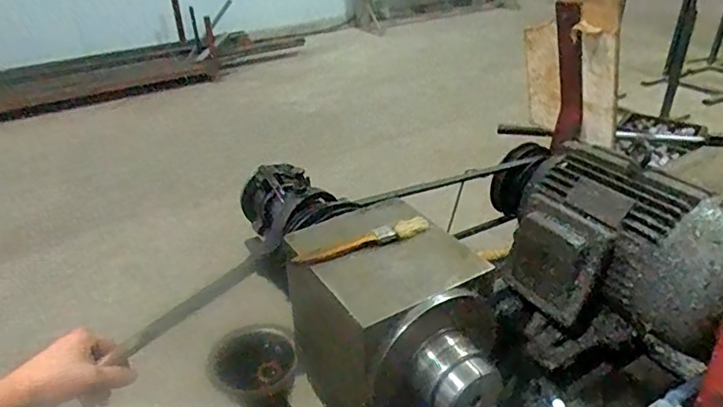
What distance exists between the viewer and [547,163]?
0.808 metres

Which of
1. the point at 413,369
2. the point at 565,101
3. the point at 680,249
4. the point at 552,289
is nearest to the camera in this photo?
the point at 413,369

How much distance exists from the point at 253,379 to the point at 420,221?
36.8cm

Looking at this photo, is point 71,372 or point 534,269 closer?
point 71,372

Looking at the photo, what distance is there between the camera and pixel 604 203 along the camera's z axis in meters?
0.688

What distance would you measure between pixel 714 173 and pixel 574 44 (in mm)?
714

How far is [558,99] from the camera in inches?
40.66

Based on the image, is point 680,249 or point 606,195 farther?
point 606,195

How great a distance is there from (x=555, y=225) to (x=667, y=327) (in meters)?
0.172

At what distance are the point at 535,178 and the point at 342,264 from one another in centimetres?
37.0

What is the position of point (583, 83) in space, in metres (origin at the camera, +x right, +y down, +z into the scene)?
(0.387, -0.209, 0.935)

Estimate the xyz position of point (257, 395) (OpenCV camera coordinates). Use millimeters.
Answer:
(-149, 275, 777)

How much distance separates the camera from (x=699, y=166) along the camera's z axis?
1337 mm

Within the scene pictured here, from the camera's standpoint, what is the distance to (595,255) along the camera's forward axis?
646 millimetres

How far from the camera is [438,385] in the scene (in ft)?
1.606

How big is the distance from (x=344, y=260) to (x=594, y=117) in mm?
624

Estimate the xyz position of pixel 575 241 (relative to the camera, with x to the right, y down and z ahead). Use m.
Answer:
(0.260, 0.046, 0.653)

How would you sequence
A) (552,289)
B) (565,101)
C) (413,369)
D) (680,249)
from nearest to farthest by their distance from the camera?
(413,369), (680,249), (552,289), (565,101)

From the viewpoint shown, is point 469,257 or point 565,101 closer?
point 469,257

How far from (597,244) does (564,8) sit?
448mm

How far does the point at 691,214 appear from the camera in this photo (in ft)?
2.073

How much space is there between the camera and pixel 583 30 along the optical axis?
871 millimetres

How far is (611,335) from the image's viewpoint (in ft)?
2.362
